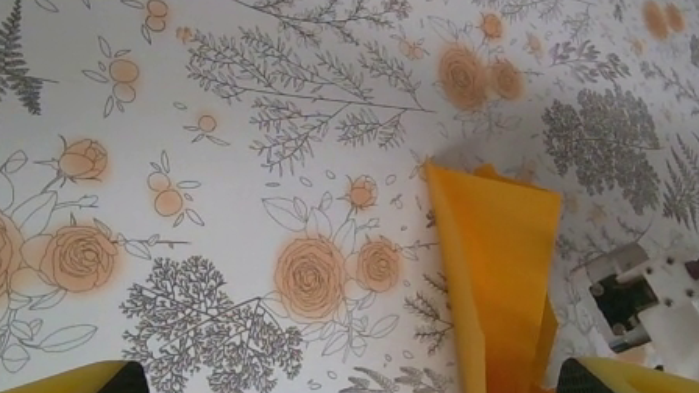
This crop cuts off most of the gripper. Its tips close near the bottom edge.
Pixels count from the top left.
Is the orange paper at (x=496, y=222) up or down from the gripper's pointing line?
down
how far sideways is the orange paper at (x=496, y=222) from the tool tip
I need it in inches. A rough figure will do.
3 inches right
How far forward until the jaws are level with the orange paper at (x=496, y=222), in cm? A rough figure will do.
21 centimetres
